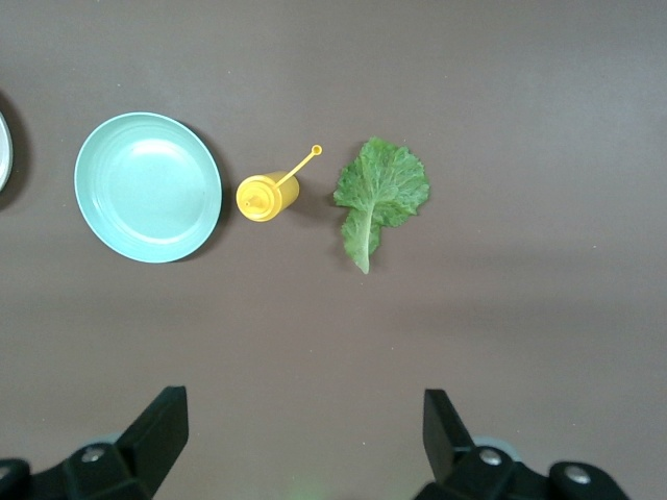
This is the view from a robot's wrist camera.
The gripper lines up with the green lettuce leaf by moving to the right.
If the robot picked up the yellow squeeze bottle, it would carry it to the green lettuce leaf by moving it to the right in the frame.
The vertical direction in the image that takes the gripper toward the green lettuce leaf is up.
